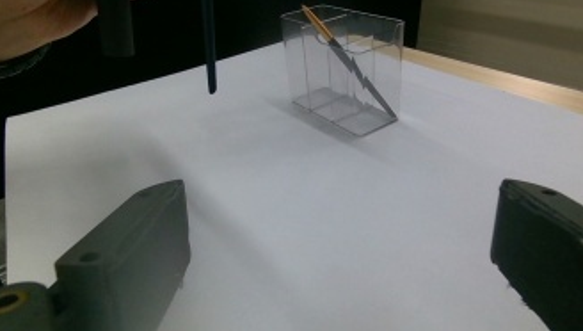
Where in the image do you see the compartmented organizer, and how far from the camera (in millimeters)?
(x=340, y=70), 364 millimetres

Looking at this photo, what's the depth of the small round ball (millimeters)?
no small round ball in view

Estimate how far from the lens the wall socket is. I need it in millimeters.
not in this picture

